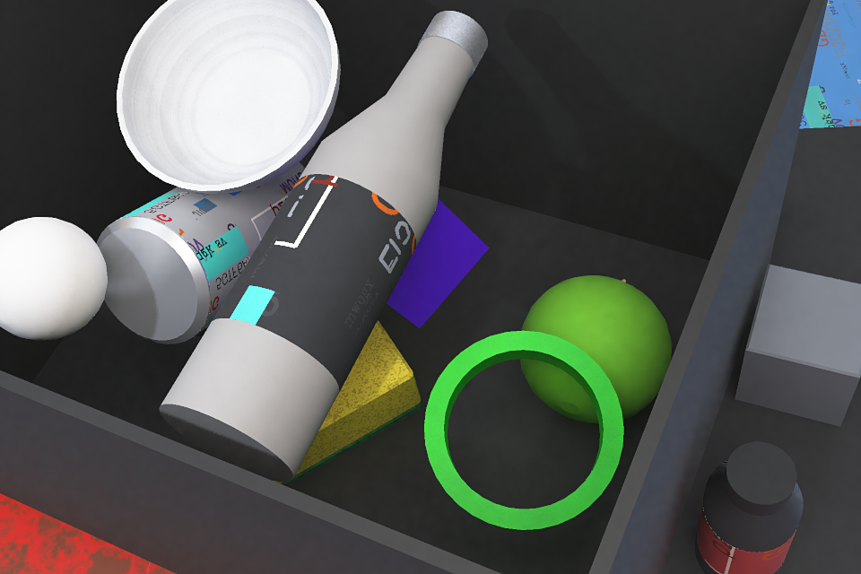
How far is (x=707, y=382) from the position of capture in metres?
0.465

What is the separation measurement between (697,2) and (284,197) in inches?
8.94

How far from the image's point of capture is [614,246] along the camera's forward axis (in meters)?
0.662

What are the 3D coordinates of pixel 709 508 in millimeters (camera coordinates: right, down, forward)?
(129, 103, 492)

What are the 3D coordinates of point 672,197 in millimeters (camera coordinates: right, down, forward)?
(139, -52, 614)

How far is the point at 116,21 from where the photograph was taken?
640mm

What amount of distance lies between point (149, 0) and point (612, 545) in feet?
1.568

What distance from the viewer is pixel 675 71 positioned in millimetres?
533

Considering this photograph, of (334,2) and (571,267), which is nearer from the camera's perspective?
(334,2)

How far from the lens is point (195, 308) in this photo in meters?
0.498

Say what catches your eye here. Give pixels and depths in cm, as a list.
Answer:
- can [185,256]: 48.9 cm
- cube [804,345]: 54.6 cm

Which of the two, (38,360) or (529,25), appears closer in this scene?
(529,25)

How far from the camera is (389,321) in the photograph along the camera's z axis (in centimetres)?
65.3

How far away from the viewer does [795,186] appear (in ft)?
2.206

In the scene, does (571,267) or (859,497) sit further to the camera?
(571,267)

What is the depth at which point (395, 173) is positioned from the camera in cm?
45.1

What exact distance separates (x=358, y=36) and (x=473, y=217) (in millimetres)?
141

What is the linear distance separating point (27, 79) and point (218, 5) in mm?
123
